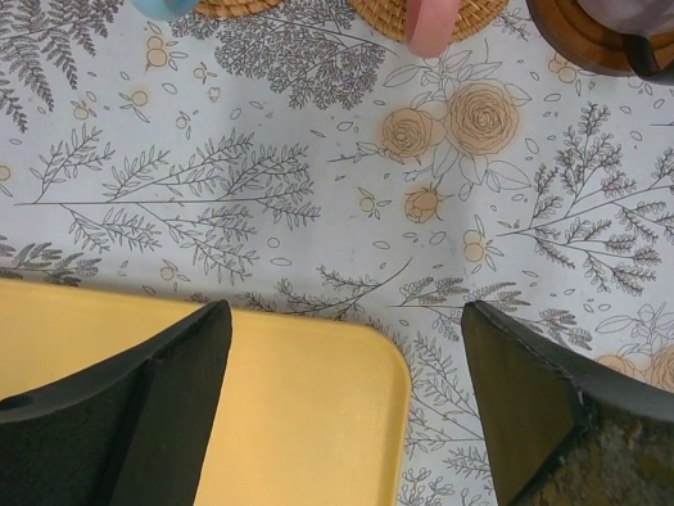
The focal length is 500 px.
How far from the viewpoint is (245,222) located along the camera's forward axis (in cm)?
27.7

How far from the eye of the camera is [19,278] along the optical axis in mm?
284

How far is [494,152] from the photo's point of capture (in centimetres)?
26.9

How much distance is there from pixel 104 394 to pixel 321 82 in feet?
0.732

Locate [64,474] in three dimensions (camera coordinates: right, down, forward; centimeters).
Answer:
(-3.5, 2.8, 6.5)

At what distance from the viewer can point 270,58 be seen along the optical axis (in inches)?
10.62

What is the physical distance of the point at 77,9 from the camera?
0.272 metres

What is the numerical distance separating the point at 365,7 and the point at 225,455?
0.838 ft

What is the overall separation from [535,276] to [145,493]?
234 mm

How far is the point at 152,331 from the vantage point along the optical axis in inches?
11.05

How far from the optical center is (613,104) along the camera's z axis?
0.264 m

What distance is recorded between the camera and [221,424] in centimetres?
28.3

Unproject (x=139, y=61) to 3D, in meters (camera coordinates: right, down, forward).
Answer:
(-0.107, -0.104, 0.273)

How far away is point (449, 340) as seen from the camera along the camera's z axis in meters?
0.277

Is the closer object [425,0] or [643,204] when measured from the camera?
[425,0]

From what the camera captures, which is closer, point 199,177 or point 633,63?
point 633,63

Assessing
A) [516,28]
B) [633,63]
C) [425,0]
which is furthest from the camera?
[516,28]

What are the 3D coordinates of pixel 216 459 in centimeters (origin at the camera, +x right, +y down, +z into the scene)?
(-6.8, 11.6, 28.4)

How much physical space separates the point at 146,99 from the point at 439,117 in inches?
6.26

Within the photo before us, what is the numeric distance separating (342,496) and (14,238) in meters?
0.234

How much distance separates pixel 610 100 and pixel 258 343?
23.1 cm

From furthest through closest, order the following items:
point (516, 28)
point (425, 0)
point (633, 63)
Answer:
point (516, 28)
point (633, 63)
point (425, 0)
